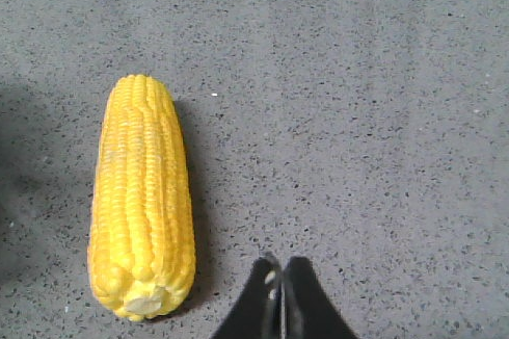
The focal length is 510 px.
The real-world width of the corn is close to five centimetres.
Looking through the camera, the corn is about twenty-three centimetres away.
